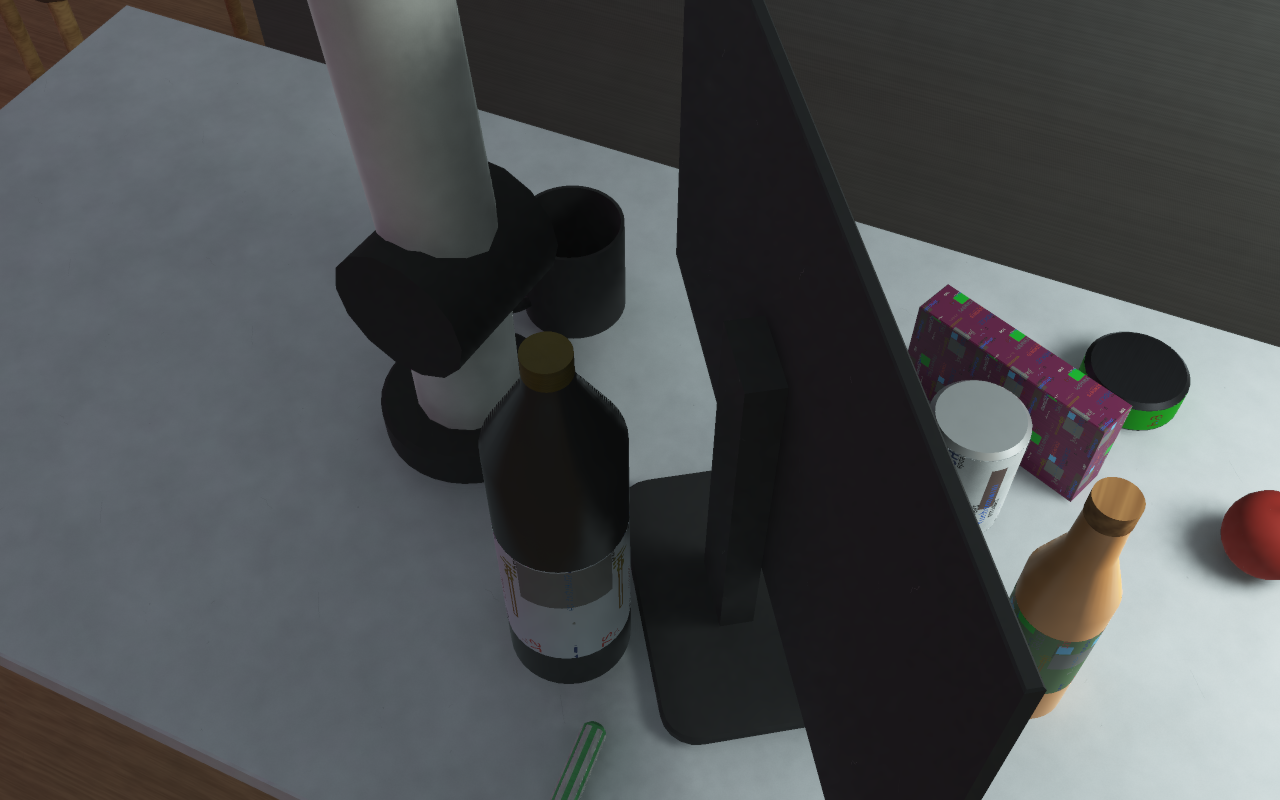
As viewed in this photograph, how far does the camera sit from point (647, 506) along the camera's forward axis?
95.7 centimetres

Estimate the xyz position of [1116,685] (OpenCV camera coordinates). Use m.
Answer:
(0.339, 0.203, 0.875)

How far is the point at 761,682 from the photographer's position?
86.5cm

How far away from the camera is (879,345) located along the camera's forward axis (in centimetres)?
51.5

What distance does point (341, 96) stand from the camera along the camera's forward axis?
2.446 feet

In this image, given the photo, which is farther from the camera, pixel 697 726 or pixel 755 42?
pixel 697 726

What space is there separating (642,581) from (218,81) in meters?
0.757

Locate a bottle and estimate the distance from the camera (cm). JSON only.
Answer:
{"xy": [1076, 586], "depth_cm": 73.8}

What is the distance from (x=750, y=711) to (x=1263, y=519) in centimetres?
40.0

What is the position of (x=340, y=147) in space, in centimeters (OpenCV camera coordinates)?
(-30.1, -25.4, 123.6)

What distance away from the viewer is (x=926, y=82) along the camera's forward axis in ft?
4.169

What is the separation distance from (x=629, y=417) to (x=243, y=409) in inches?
12.71

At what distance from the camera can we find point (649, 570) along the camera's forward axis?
0.921 meters

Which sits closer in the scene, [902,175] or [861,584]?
[861,584]

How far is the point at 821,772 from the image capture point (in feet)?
2.434

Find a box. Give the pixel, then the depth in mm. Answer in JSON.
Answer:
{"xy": [1029, 372], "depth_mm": 934}

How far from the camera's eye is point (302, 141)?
1242mm

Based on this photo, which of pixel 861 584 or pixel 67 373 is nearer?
pixel 861 584

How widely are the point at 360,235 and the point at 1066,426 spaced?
652mm
